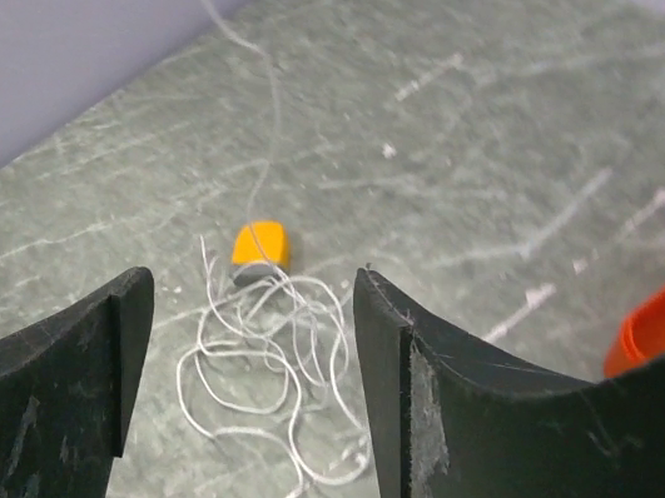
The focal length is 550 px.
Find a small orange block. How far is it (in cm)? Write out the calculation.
Location: (272, 249)
Opposite edges: (232, 256), (288, 245)
Apparent size = sqrt((288 - 232)^2 + (256 - 245)^2) = 57 px
True size ≈ 4.7 cm
Distance = focal length * true size / apparent size = 550 * 4.7 / 57 = 45.4 cm
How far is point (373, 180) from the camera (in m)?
0.472
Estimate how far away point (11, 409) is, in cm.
7.1
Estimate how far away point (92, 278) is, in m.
0.505
